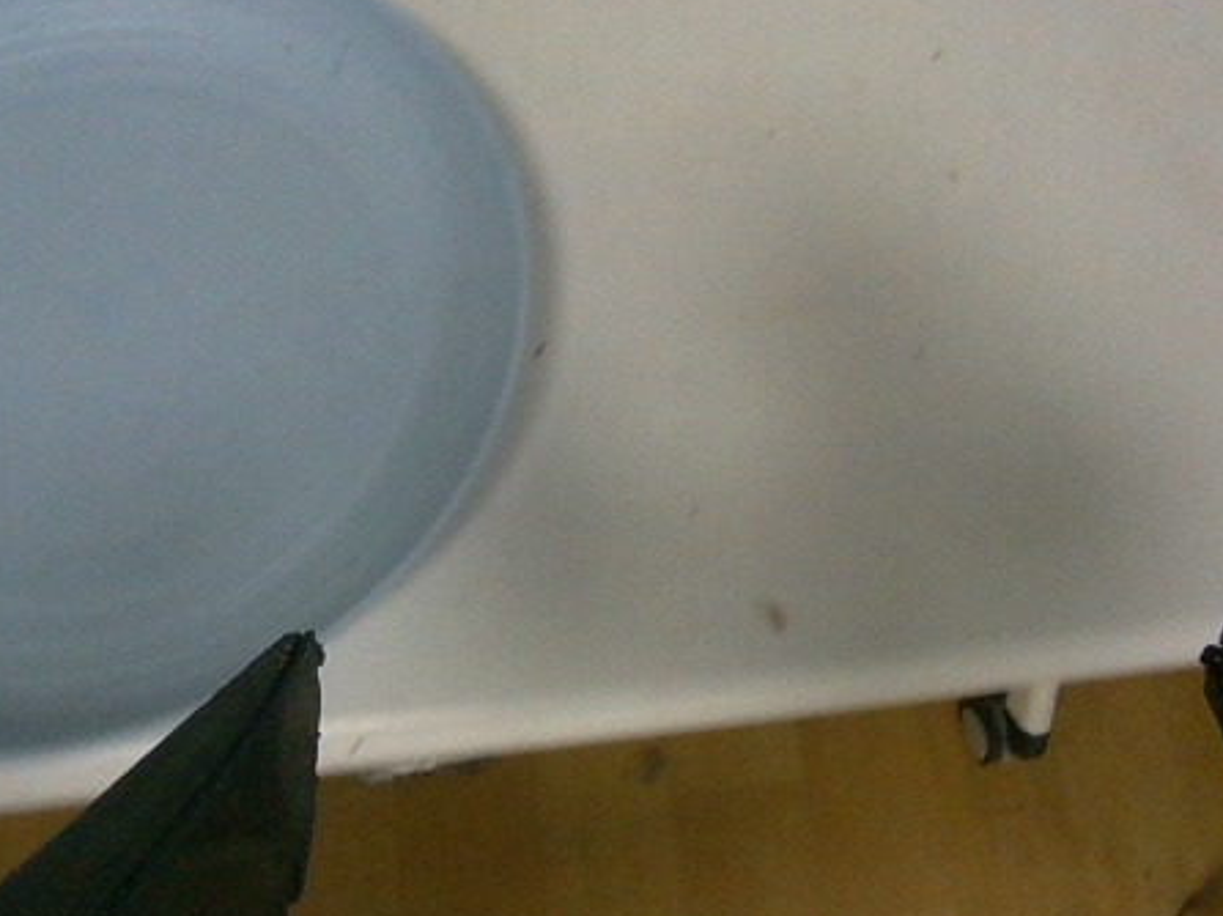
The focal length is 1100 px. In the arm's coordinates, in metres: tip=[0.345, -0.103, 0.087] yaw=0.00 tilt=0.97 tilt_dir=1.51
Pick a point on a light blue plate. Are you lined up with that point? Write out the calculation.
Light blue plate: pixel (143, 242)
Spot straight below the gripper: (535, 883)
Gap right in the picture ≈ -0.124 m
Gap up in the picture ≈ 0.134 m
Picture right, in the arm's axes = (cos(yaw), sin(yaw)) = (cos(0.00), sin(0.00)) = (1.000, 0.000)
Picture up, in the arm's axes = (-sin(yaw), cos(yaw)) = (0.000, 1.000)
Move = gap right × picture right + gap up × picture up = -0.124 × (1.000, 0.000) + 0.134 × (0.000, 1.000) = (-0.124, 0.134) m
Goal = tip + move = (0.345, -0.103) + (-0.124, 0.134) = (0.221, 0.031) m
Length of the move = √((-0.124)² + 0.134²) = 0.183 m
Lined up (within 0.02 m)? 0.183 ≥ 0.02, so no
